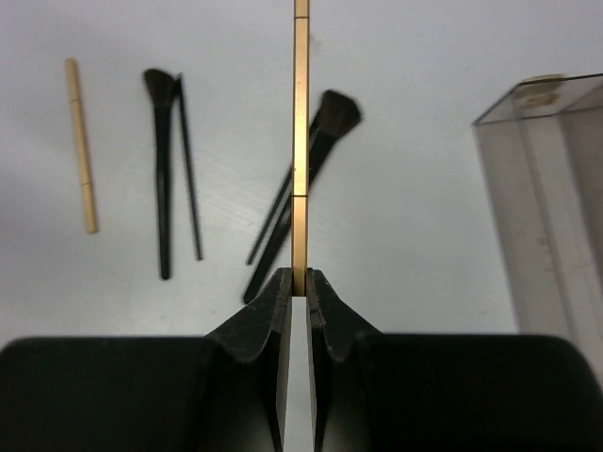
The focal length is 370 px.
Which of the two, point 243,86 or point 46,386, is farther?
point 243,86

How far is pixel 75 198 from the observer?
289 mm

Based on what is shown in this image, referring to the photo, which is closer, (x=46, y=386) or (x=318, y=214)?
(x=46, y=386)

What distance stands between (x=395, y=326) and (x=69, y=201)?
0.271 meters

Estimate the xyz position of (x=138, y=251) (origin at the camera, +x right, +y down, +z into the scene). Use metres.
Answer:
(-0.123, 0.021, 0.285)

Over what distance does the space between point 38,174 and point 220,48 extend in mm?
179

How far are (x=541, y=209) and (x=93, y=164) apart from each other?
0.361m

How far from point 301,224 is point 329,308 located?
5.5 cm

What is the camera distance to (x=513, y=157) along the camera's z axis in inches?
11.91

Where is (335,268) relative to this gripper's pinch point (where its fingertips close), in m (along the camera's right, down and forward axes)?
(0.029, 0.013, 0.137)

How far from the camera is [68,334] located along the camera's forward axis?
0.274 metres

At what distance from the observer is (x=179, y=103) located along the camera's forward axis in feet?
0.983

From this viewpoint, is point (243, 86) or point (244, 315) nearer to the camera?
point (244, 315)

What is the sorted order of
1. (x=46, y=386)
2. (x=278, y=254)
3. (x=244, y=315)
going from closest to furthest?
1. (x=46, y=386)
2. (x=244, y=315)
3. (x=278, y=254)

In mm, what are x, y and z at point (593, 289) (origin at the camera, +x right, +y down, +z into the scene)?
(232, 51, 289)

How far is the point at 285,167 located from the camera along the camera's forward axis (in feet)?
0.973

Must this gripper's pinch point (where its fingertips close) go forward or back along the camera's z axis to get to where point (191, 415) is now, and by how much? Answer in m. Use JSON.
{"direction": "back", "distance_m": 0.112}

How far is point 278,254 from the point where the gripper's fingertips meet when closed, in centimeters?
13.7

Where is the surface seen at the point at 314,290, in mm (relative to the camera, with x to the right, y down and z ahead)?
(5, 20, 115)

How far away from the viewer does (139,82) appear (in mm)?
304

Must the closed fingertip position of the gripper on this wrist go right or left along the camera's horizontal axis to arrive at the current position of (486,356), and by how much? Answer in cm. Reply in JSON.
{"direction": "right", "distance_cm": 1.6}

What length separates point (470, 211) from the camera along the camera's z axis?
295 millimetres

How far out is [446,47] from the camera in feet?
1.032

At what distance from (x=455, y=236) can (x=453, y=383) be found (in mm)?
284

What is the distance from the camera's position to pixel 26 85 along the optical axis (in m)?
0.301

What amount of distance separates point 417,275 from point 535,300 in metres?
0.095

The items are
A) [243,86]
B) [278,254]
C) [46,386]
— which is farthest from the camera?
[243,86]
